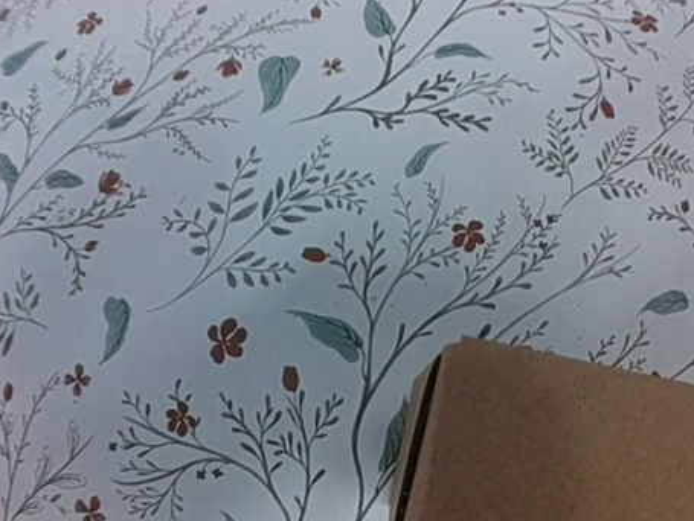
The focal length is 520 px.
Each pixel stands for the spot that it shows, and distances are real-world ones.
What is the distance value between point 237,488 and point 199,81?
0.596 ft

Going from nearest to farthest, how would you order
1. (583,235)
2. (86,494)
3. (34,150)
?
(86,494) < (583,235) < (34,150)

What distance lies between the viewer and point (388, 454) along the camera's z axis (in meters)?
0.183

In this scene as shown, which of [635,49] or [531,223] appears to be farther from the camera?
[635,49]

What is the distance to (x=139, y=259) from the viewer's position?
209mm

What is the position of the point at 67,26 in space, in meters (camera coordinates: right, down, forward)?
(-0.163, -0.136, 0.253)

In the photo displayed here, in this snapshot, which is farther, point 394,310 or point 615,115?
point 615,115

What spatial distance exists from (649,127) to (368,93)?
5.50 inches

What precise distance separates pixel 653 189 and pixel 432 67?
0.119m

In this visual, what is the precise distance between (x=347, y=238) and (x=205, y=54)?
122mm

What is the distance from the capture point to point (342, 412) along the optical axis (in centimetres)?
18.8

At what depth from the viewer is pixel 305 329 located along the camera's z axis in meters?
0.198

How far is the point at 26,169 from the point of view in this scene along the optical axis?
8.86 inches

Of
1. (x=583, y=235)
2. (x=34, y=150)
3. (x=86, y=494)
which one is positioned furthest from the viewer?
(x=34, y=150)

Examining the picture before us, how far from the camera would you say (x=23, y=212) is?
8.59 inches

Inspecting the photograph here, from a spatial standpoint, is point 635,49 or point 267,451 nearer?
point 267,451

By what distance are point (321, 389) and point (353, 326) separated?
0.088 ft

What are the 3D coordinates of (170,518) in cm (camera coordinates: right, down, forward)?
(-7.1, 9.8, 17.7)

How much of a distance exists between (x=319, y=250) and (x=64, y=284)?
114mm

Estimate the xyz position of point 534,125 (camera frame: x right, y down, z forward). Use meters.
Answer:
(0.085, -0.063, 0.223)

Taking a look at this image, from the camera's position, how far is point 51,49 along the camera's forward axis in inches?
9.78

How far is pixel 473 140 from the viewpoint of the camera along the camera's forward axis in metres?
0.221

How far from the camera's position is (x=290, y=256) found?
0.207 meters
